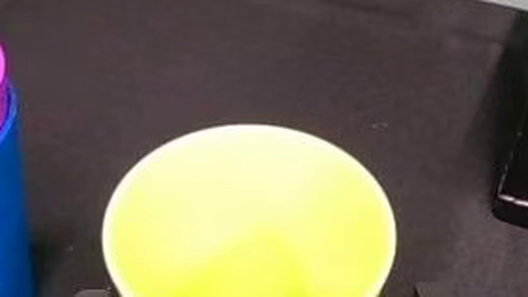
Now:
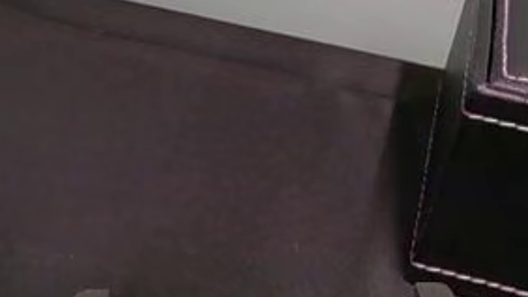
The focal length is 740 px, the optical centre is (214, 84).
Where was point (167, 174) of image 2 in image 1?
[257, 102]
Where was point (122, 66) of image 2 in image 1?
[225, 5]
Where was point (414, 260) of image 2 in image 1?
[503, 193]
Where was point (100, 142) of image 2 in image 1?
[195, 71]
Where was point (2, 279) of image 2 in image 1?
[88, 183]
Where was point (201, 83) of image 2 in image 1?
[301, 22]
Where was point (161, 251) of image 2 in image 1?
hidden
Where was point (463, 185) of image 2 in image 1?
out of view
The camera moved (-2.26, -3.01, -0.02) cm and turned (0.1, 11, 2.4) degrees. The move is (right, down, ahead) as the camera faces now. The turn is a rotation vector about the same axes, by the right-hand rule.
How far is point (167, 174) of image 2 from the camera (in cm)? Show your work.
Same point in image 1: (257, 102)
Lens distortion: small
Without the rotation = (257, 102) rotated by (-0.1, -11, -2.4) degrees = (115, 105)
Parallax in y = 105 - 174 = -69 px
Pixels from centre = 105 - 84 = 21 px
Depth = (focal length · move down - pixels from centre · move ahead) / parallax = (740 · (-3.01) - 21 · (-0.02)) / (-69) = (-2227.4 - (-0.42)) / (-69) = -2226.98 / (-69) = 32.3 cm
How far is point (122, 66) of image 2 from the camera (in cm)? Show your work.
Same point in image 1: (225, 5)
Lens distortion: small
Without the rotation = (225, 5) rotated by (-0.1, -11, -2.4) degrees = (78, 8)
Parallax in y = 8 - 66 = -58 px
Pixels from centre = 8 - 84 = -76 px
Depth = (focal length · move down - pixels from centre · move ahead) / parallax = (740 · (-3.01) - (-76) · (-0.02)) / (-58) = (-2227.4 - 1.52) / (-58) = -2228.92 / (-58) = 38.4 cm
